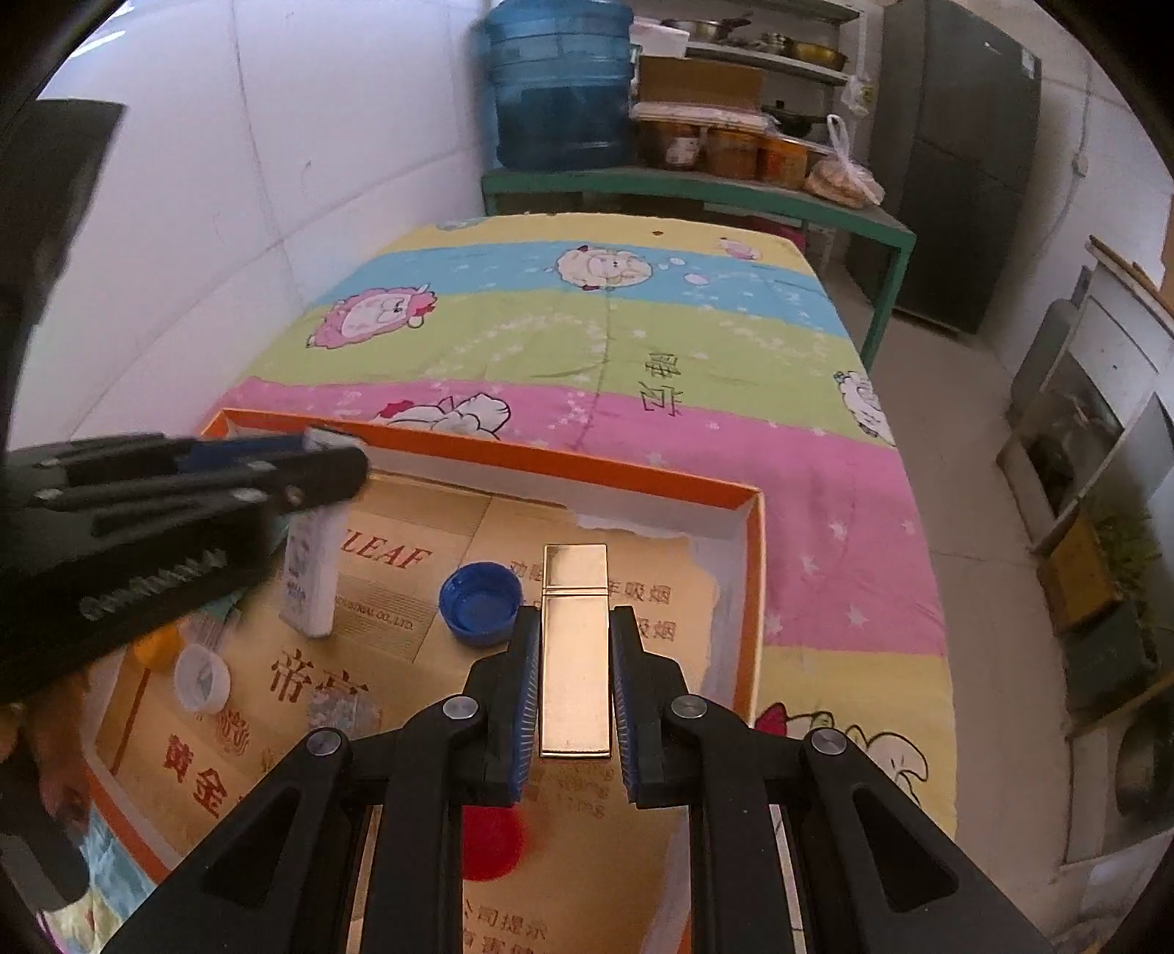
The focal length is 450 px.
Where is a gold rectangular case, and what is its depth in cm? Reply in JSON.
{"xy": [576, 646], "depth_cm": 11.0}
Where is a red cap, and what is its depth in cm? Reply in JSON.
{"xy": [491, 844], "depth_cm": 10.5}
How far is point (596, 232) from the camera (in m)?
0.434
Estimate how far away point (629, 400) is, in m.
0.247
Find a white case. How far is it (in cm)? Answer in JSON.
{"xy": [315, 572], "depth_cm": 14.1}
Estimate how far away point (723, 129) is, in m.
0.577
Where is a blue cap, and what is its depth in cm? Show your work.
Position in the image: (481, 602)
Opposite edges: (465, 645), (492, 562)
Apparent span = sqrt((492 - 465)^2 + (645 - 562)^2) = 87 px
Physical span: about 3.2 cm
Depth = focal length * physical span / apparent span = 450 * 3.2 / 87 = 16.6 cm
